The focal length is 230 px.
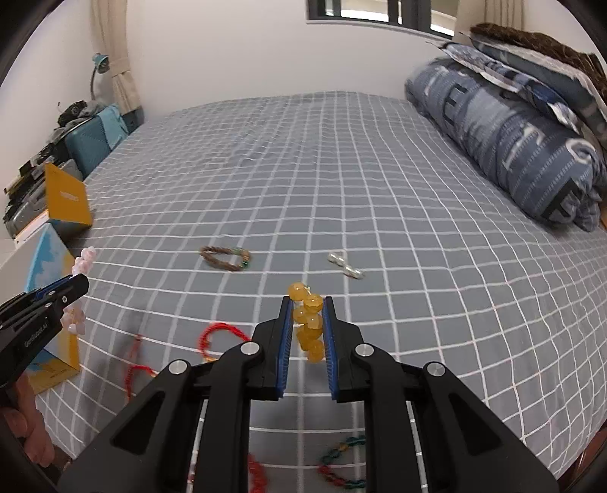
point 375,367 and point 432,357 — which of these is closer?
point 375,367

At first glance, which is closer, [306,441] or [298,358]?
[306,441]

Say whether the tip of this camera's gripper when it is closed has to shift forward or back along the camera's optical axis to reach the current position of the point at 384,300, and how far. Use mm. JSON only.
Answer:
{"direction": "forward", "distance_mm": 124}

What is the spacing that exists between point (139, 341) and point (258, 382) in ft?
0.820

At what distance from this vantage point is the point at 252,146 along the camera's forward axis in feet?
2.042

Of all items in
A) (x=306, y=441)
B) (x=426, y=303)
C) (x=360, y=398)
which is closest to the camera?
(x=360, y=398)

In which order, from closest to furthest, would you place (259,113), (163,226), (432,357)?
1. (432,357)
2. (163,226)
3. (259,113)

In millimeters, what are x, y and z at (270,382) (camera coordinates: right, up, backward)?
(-12, -41, -62)

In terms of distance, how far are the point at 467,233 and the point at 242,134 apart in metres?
0.723

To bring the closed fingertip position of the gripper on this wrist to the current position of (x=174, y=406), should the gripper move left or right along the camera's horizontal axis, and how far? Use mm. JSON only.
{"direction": "left", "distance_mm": 38}

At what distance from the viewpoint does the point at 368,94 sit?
0.897 meters

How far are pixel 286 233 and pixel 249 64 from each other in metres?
0.976

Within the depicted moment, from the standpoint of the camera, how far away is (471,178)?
19.28 inches

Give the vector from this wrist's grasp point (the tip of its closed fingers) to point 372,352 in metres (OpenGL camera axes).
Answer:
(0.021, 0.000, 0.056)

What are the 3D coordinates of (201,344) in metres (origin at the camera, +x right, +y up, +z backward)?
(-0.112, -0.100, -0.209)

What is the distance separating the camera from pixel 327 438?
0.503 ft

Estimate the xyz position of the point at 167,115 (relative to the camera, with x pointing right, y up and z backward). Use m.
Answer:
(-0.746, 0.691, -0.913)

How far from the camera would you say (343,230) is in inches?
13.57

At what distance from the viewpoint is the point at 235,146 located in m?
0.641

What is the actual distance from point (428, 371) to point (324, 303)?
0.064m

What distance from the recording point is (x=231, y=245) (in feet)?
1.081

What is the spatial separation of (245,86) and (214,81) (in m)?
0.166

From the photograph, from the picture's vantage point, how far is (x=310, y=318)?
0.112 meters

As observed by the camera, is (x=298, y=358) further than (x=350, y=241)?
No

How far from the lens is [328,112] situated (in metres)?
0.780

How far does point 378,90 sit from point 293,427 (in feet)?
3.922

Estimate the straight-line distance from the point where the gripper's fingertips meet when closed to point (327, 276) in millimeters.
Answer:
154
